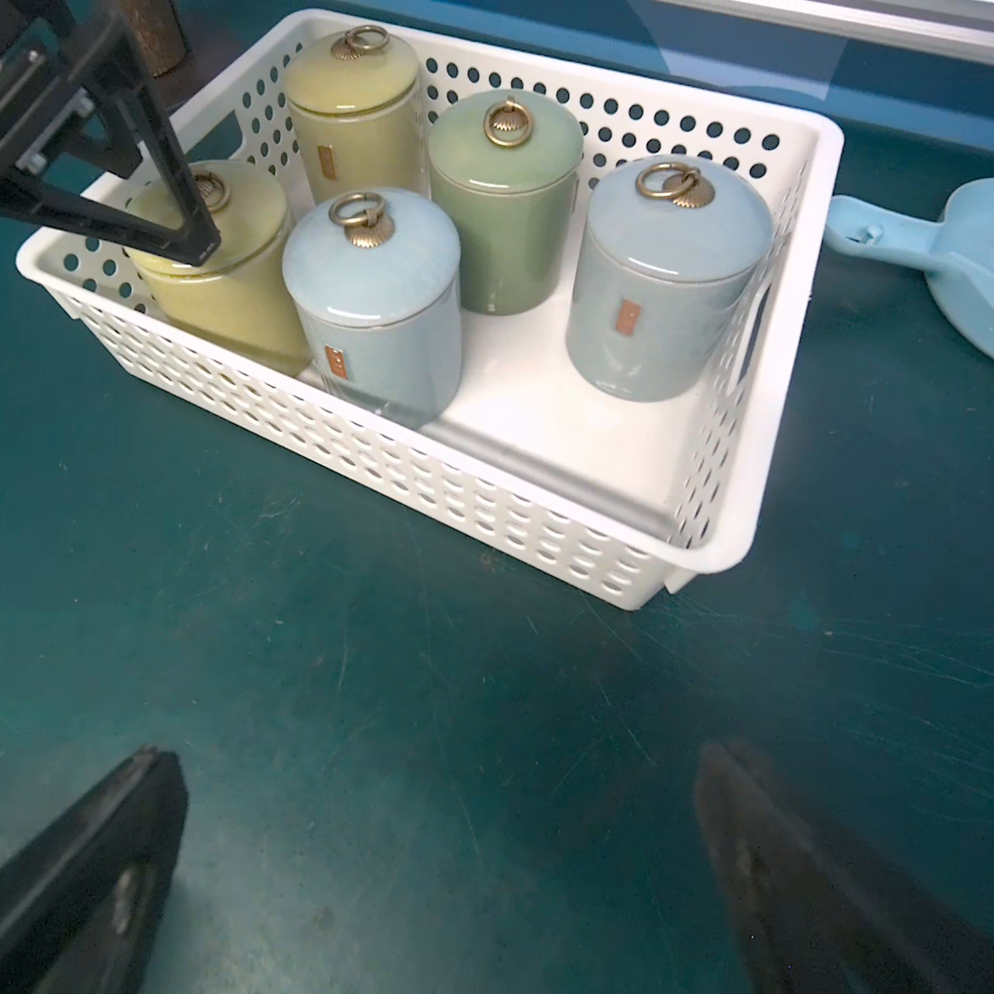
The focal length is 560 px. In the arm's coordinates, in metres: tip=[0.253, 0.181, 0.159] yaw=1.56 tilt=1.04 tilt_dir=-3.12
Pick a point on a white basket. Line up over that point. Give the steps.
White basket: at (615, 491)
Going straight down, the gripper lands at: (459, 833)
Offset right in the picture ≈ 0.083 m
Offset up in the picture ≈ 0.143 m
Picture right, in the arm's axes = (cos(yaw), sin(yaw)) = (cos(1.56), sin(1.56)) = (0.011, 1.000)
Picture up, in the arm's axes = (-sin(yaw), cos(yaw)) = (-1.000, 0.011)
Move = offset right × picture right + offset up × picture up = 0.083 × (0.011, 1.000) + 0.143 × (-1.000, 0.011) = (-0.142, 0.085) m
Target = tip + move = (0.253, 0.181) + (-0.142, 0.085) = (0.111, 0.266) m
Length of the move = √((-0.142)² + 0.085²) = 0.165 m
Lined up before the move (within 0.02 m)? 0.165 ≥ 0.02, so no
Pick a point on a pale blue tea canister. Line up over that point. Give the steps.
Pale blue tea canister: at (372, 250)
Going straight down, the gripper lands at: (459, 833)
Offset right in the picture ≈ -0.034 m
Offset up in the picture ≈ 0.201 m
Picture right, in the arm's axes = (cos(yaw), sin(yaw)) = (cos(1.56), sin(1.56)) = (0.011, 1.000)
Picture up, in the arm's axes = (-sin(yaw), cos(yaw)) = (-1.000, 0.011)
Move = offset right × picture right + offset up × picture up = -0.034 × (0.011, 1.000) + 0.201 × (-1.000, 0.011) = (-0.201, -0.032) m
Target = tip + move = (0.253, 0.181) + (-0.201, -0.032) = (0.052, 0.149) m
Length of the move = √((-0.201)² + (-0.032)²) = 0.204 m
Lined up before the move (within 0.02 m)? 0.204 ≥ 0.02, so no
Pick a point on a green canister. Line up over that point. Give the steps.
Green canister: at (504, 139)
Going straight down, the gripper lands at: (459, 833)
Offset right in the picture ≈ 0.028 m
Offset up in the picture ≈ 0.273 m
Picture right, in the arm's axes = (cos(yaw), sin(yaw)) = (cos(1.56), sin(1.56)) = (0.011, 1.000)
Picture up, in the arm's axes = (-sin(yaw), cos(yaw)) = (-1.000, 0.011)
Move = offset right × picture right + offset up × picture up = 0.028 × (0.011, 1.000) + 0.273 × (-1.000, 0.011) = (-0.273, 0.031) m
Target = tip + move = (0.253, 0.181) + (-0.273, 0.031) = (-0.020, 0.212) m
Length of the move = √((-0.273)² + 0.031²) = 0.275 m
Lined up before the move (within 0.02 m)? 0.275 ≥ 0.02, so no
